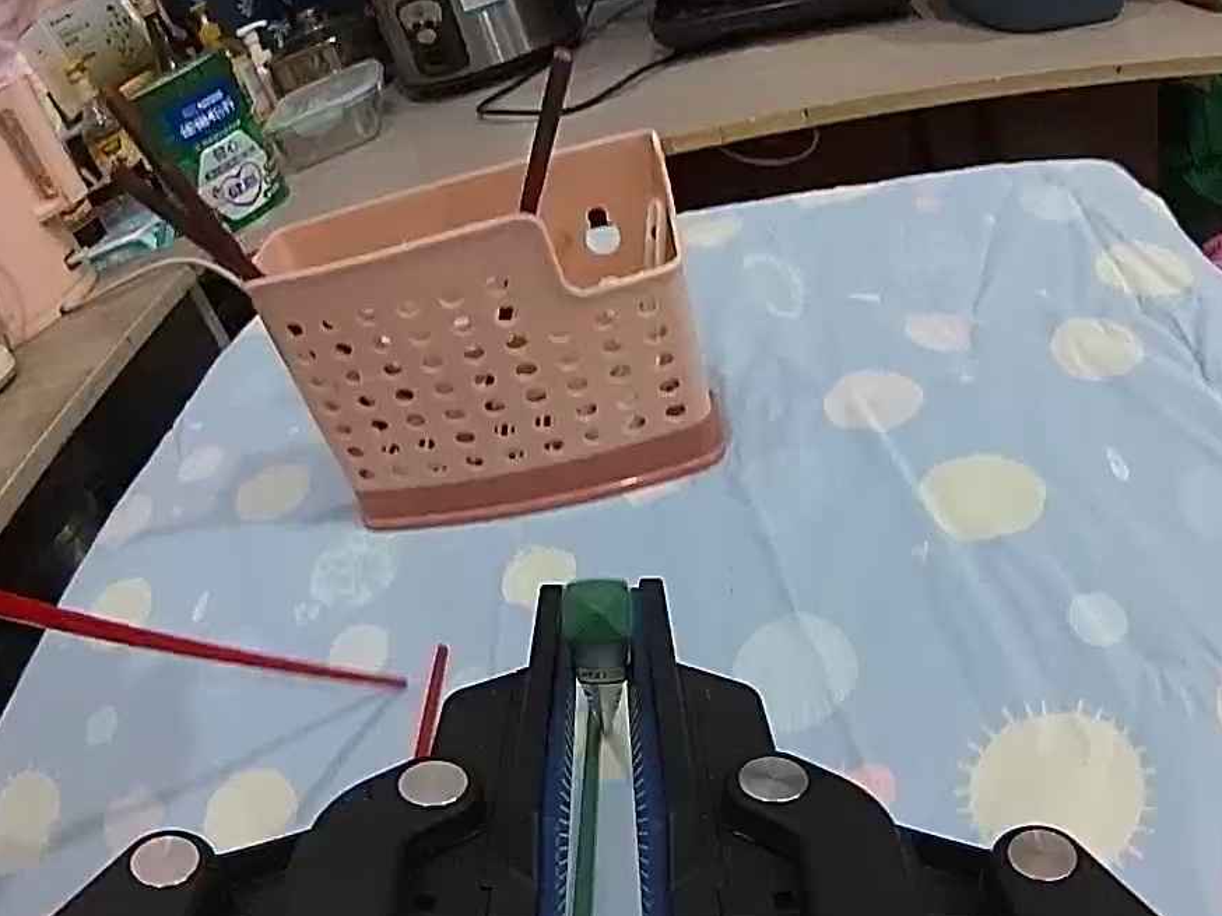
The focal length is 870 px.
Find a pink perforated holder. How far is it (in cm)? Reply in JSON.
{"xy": [485, 358], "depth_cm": 36.1}
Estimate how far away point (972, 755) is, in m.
0.250
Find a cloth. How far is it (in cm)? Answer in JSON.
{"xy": [1036, 534], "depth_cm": 31.0}
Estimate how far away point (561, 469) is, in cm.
39.8
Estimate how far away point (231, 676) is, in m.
0.368
